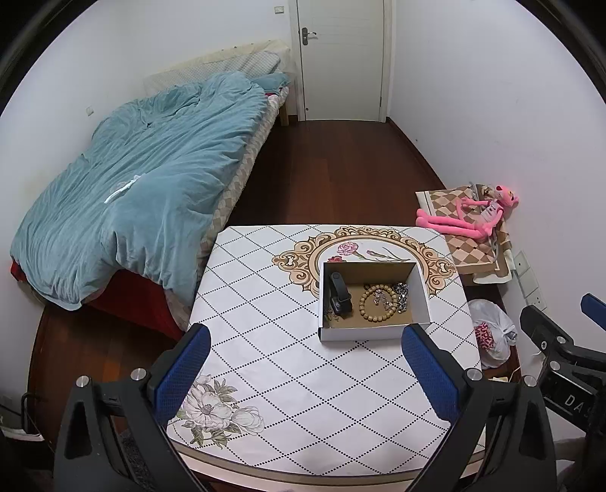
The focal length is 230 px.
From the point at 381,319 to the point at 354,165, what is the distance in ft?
4.57

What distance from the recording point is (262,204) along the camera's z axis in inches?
51.50

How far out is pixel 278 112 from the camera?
4.322 feet

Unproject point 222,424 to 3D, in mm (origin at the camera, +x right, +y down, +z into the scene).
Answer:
(-135, 277, 294)

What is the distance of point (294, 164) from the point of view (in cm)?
157.0

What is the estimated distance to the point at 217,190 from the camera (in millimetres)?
588

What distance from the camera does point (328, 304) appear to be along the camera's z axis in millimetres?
425

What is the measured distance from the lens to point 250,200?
1.34 meters

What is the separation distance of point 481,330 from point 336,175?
123.4cm

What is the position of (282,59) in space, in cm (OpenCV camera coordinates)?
(-19.5, -173.0, 148.6)

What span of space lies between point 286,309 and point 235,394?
182 millimetres

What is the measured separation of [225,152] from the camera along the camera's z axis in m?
0.64

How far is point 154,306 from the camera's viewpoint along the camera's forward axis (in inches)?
20.04

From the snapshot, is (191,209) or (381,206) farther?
(381,206)

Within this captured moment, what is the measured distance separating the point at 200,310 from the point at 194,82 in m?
1.92

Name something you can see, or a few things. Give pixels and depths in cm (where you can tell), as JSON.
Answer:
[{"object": "wooden bead bracelet", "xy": [378, 304]}, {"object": "patterned table", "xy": [264, 340], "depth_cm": 38.9}, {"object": "black watch", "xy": [338, 293], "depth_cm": 38.5}, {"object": "blue duvet", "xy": [140, 197], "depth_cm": 41.0}, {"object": "shut door", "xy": [341, 57]}, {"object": "white cardboard box", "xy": [363, 334], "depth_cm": 35.1}]

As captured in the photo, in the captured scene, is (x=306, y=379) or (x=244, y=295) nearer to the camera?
(x=306, y=379)

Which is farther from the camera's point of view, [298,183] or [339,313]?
[298,183]
